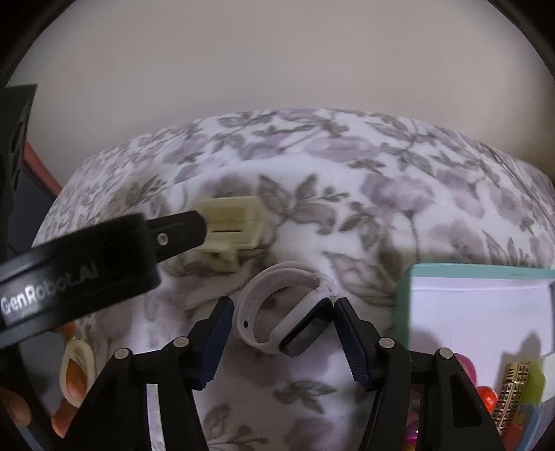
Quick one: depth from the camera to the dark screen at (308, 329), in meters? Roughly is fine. Approximately 0.10 m
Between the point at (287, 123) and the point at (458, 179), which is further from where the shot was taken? The point at (287, 123)
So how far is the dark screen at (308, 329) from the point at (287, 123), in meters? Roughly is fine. Approximately 0.24 m
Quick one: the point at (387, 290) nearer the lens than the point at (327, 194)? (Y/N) Y
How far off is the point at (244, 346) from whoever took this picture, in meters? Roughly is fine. Approximately 0.13 m
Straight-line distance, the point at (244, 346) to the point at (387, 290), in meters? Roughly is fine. Approximately 0.10 m
